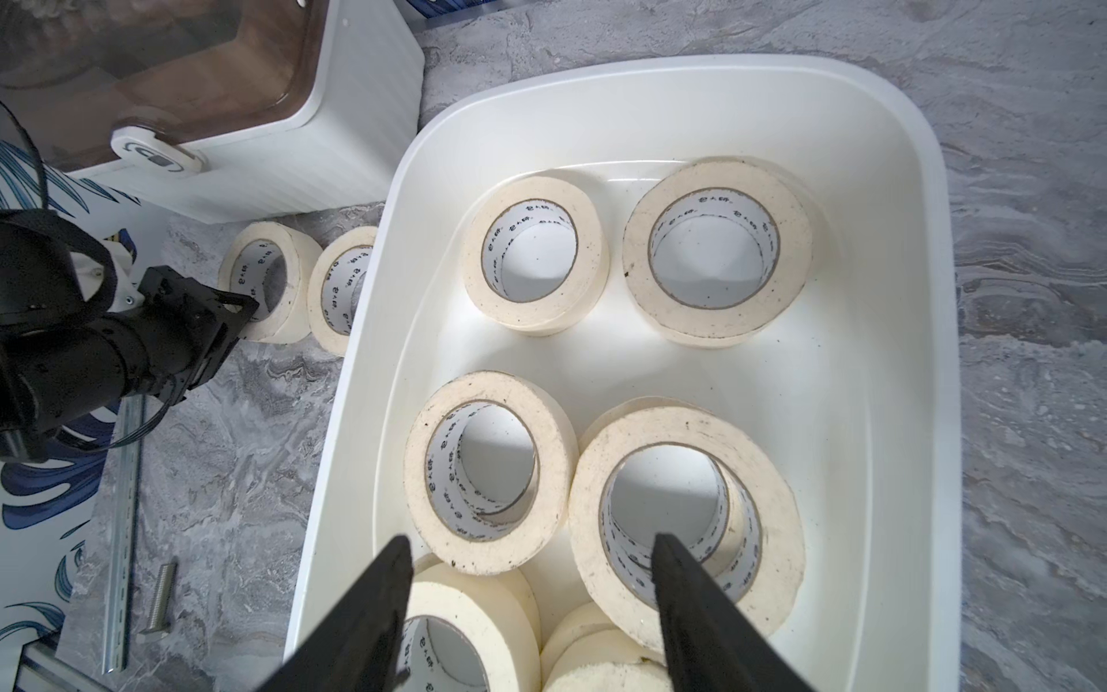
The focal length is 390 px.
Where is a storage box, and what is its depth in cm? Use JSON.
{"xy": [365, 359], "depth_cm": 28.7}
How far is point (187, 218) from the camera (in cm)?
51.6
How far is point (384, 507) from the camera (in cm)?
31.3
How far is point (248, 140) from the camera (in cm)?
31.7
